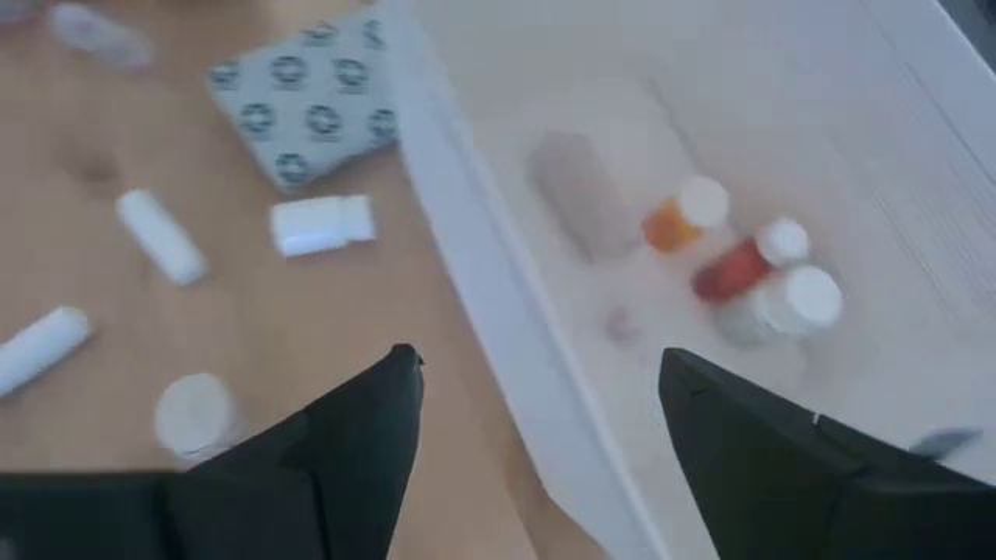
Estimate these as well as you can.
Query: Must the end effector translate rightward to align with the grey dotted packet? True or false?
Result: false
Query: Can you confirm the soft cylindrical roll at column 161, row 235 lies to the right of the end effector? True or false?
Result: false
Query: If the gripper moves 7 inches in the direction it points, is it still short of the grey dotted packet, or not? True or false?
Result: true
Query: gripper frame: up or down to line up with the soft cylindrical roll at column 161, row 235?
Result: down
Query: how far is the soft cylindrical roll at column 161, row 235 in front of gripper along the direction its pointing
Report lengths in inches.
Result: 10.3
